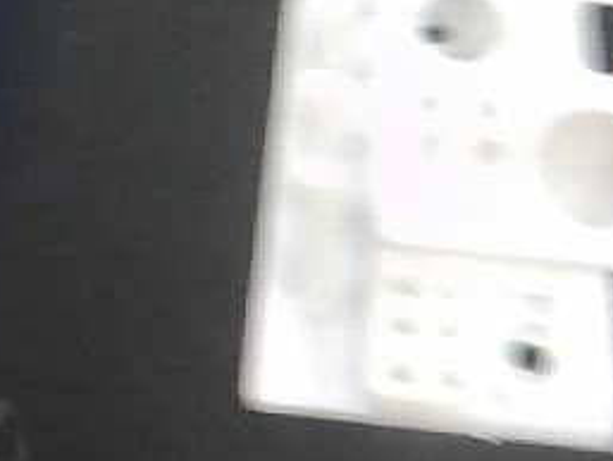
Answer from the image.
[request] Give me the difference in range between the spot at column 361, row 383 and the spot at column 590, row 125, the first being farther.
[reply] 5.6 centimeters
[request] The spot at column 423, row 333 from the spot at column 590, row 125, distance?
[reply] 8.1 centimeters
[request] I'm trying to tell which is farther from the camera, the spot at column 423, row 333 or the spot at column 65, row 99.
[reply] the spot at column 65, row 99
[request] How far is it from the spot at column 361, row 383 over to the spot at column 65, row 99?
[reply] 13.9 centimeters
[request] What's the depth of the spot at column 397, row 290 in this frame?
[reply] 32.6 centimeters
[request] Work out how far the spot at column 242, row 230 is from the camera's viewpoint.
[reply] 35.5 centimeters
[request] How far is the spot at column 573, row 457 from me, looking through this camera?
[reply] 31.6 centimeters
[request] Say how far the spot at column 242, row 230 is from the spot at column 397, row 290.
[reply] 5.5 centimeters
